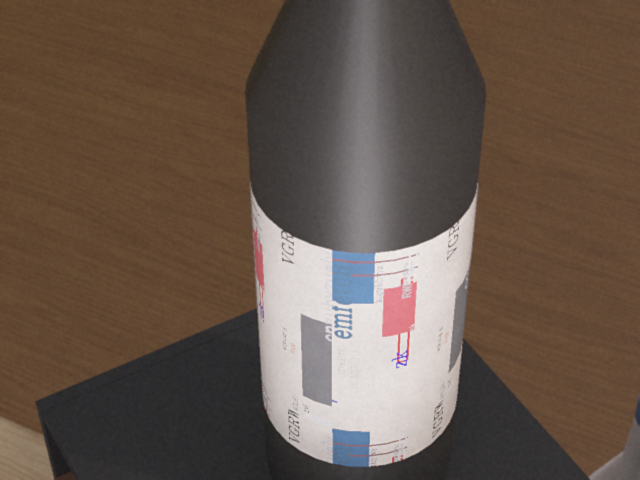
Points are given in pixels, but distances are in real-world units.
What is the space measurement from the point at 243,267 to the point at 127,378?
1.638m

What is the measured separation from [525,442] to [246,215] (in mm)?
1776

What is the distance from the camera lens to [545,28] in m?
2.712

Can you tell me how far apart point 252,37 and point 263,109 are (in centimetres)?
233.0

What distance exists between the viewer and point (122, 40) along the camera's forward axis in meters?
2.693

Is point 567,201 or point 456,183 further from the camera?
point 567,201

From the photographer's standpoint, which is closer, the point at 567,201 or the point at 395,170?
the point at 395,170

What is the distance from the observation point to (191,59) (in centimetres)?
264.3

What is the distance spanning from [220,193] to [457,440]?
1823 mm

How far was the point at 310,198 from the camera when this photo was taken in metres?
0.403

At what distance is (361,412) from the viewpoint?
18.40 inches

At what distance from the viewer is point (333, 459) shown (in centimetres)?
48.8

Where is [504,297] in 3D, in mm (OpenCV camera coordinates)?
(302, 94, 2155)

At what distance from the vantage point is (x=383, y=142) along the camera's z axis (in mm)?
387

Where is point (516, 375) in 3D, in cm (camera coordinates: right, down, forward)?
(30.3, 20.9, 203.4)

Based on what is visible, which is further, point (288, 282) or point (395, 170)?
point (288, 282)

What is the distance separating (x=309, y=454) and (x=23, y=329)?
168.8cm

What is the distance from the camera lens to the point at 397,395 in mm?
464

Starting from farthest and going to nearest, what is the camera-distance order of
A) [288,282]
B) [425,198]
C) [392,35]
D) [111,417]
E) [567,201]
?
[567,201] > [111,417] > [288,282] > [425,198] > [392,35]

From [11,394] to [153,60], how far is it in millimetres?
876

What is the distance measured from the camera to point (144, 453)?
54.4 cm

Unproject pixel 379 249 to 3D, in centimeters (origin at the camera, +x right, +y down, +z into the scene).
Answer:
(1.9, 0.3, 41.3)

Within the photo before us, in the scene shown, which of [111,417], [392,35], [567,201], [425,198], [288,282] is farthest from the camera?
[567,201]
